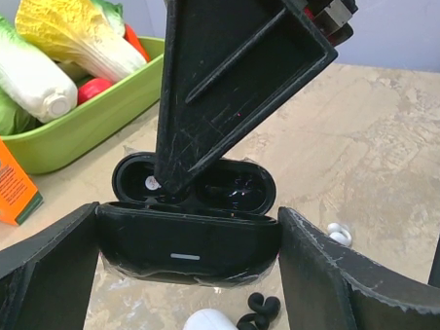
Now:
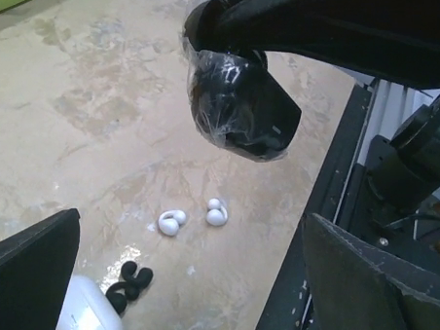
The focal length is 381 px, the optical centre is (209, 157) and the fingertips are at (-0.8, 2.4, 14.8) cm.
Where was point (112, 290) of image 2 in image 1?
[242, 321]
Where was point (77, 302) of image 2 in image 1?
out of view
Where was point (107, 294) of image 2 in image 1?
[238, 325]
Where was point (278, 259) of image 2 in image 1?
[423, 272]
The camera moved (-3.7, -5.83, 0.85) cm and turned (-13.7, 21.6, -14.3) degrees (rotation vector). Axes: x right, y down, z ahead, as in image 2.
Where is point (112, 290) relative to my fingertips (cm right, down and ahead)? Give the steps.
Same point in image 1: (242, 321)
Lens distortion: small
With the camera's turn undone = (242, 321) rotated by (13.7, -21.6, 14.3) degrees = (68, 212)
Parallax in y = 212 - 290 = -78 px
Pixels from centre = 212 - 157 = 55 px
Depth = (focal length · move down - pixels from centre · move ahead) / parallax = (381 · (-5.83) - 55 · 0.85) / (-78) = (-2221.23 - 46.75) / (-78) = -2267.98 / (-78) = 29.1 cm
Right of the camera = (x - centre x) · depth / focal length = (112 - 209) · 29.1 / 381 = -7.4 cm
Down from the camera = (y - centre y) · depth / focal length = (290 - 157) · 29.1 / 381 = 10.2 cm
From the fingertips = (right, down, depth) - fingertips = (-7.4, 10.2, 29.1) - (-0.8, 2.4, 14.8) = (-6.6, 7.8, 14.3) cm
Would closing now pinch that exact spot? no
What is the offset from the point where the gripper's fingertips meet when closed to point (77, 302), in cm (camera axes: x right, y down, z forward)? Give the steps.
Same point in image 1: out of view, so can't triangulate
Depth ≈ 26.8 cm
Right of the camera ≈ -9.4 cm
Down from the camera ≈ 10.3 cm
From the fingertips = (right, down, depth) - fingertips = (-9.4, 10.3, 26.8) - (-0.8, 2.4, 14.8) = (-8.6, 7.9, 12.0) cm
Would closing now pinch that exact spot? no
